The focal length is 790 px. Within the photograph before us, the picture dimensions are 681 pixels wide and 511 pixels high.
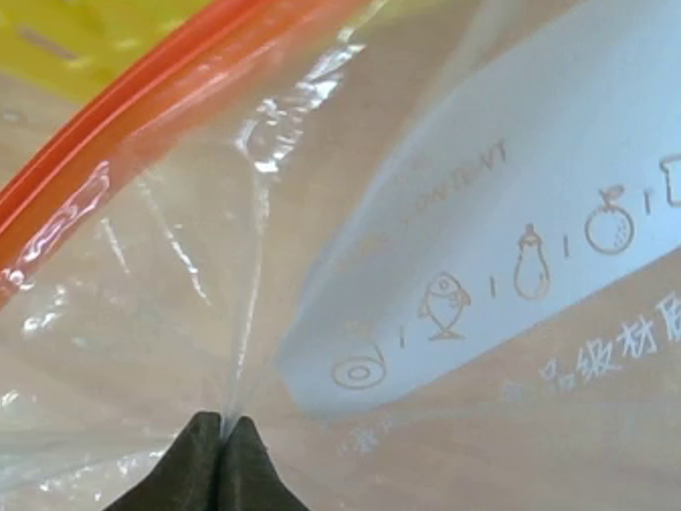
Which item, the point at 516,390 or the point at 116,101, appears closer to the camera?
the point at 116,101

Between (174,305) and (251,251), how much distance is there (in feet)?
0.112

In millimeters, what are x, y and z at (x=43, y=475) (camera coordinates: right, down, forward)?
(-112, 83, 281)

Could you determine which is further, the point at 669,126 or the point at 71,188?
the point at 669,126

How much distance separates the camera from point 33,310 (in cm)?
28.7

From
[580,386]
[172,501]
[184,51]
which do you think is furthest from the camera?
[580,386]

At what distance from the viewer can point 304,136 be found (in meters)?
0.280

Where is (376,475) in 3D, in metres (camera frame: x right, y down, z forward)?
(0.012, 0.074, 0.260)

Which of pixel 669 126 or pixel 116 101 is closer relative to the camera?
pixel 116 101

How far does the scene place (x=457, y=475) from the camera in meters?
0.256

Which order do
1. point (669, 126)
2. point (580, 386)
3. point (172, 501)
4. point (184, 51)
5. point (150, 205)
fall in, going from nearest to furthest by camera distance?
point (172, 501) < point (184, 51) < point (669, 126) < point (580, 386) < point (150, 205)

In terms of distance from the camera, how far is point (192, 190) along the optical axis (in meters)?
0.281

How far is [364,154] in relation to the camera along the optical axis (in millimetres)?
274

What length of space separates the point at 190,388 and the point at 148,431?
23 millimetres

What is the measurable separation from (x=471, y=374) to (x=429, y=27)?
0.381 feet

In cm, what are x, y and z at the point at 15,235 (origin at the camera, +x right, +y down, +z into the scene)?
(-5.6, -0.4, 13.2)

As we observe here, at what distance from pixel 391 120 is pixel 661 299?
10.4cm

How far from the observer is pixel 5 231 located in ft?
0.432

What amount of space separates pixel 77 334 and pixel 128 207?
5.1 centimetres

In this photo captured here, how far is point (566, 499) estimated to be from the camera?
0.819 feet

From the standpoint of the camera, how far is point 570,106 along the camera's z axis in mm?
233

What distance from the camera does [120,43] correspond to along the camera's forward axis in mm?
222
